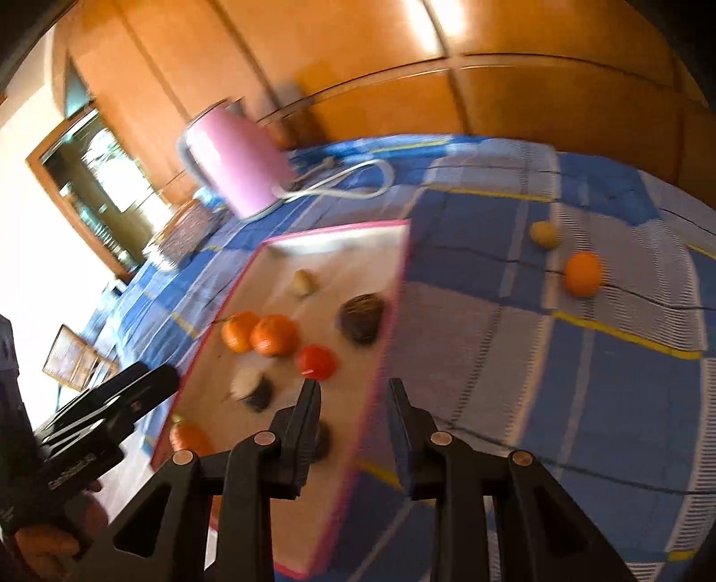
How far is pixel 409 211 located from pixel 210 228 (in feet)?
1.608

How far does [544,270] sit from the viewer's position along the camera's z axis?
0.647 ft

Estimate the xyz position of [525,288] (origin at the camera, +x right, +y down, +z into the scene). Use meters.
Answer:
(0.145, -0.020, 0.196)

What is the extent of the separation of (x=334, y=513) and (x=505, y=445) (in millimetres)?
107

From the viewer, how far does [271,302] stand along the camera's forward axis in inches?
11.59

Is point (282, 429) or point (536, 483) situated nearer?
point (536, 483)

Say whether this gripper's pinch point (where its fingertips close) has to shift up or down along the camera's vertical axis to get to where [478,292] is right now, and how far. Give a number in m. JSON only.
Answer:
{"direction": "up", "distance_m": 0.053}

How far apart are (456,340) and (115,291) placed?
2.621 m

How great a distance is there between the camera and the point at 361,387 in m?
0.194

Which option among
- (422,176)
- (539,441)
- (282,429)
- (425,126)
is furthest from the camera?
(425,126)

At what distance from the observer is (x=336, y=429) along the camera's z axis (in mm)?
180

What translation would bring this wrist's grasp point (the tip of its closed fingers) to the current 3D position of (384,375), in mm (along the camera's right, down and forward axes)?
(22, 8, 62)

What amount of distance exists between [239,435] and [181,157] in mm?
542

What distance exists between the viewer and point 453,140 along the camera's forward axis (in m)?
0.370

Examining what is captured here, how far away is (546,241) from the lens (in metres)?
0.201

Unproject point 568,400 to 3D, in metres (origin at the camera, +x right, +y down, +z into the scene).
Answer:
(0.142, 0.057, 0.131)

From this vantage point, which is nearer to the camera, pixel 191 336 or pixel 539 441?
pixel 539 441

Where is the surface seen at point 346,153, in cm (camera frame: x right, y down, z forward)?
(-1.1, -32.3, 49.5)

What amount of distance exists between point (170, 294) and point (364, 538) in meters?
0.544

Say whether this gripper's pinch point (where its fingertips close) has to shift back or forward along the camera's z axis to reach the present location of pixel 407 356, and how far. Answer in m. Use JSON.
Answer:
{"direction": "forward", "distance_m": 0.070}

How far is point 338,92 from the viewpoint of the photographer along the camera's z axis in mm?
396

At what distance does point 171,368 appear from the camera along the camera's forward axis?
13.3cm

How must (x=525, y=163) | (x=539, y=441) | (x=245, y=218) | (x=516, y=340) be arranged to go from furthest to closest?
(x=245, y=218), (x=525, y=163), (x=516, y=340), (x=539, y=441)

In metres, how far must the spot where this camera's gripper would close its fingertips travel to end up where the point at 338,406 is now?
0.070

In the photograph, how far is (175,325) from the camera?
0.374 meters

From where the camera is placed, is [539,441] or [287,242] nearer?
[539,441]

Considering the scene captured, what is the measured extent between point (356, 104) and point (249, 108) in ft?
0.979
